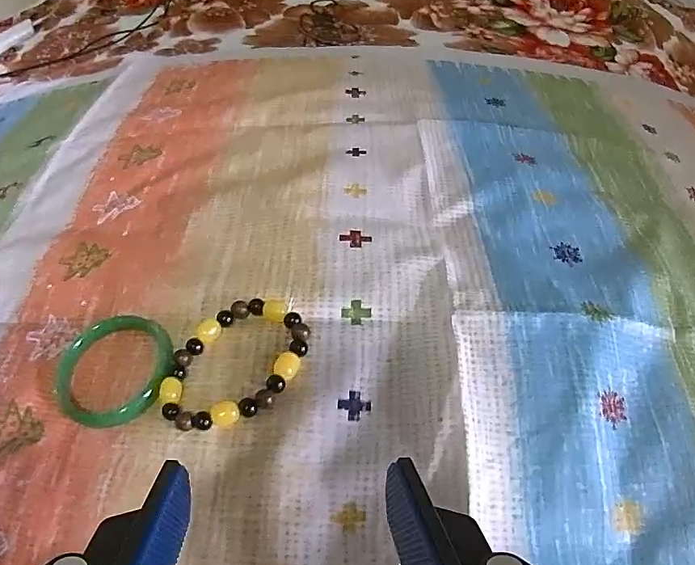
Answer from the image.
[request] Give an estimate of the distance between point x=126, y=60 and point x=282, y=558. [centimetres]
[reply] about 66.0 centimetres
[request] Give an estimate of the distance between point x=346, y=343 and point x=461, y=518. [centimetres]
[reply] about 17.5 centimetres
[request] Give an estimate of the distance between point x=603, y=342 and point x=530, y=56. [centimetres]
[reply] about 47.8 centimetres
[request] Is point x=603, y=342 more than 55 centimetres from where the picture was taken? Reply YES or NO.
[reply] NO
